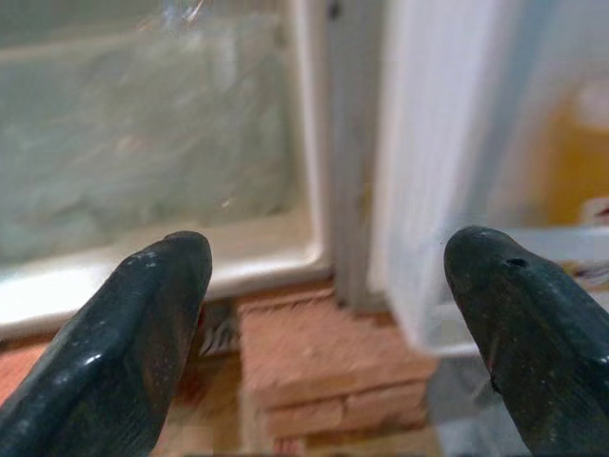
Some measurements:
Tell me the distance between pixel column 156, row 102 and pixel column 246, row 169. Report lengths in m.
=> That's roughly 0.114 metres.
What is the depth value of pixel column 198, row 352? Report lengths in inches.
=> The camera is 24.2 inches from pixel column 198, row 352.
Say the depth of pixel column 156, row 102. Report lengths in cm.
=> It's roughly 35.7 centimetres from the lens.
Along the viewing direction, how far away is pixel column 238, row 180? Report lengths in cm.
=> Looks like 43.5 centimetres.
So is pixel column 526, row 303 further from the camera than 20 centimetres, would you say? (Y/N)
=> N.
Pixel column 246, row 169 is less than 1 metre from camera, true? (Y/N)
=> Y.
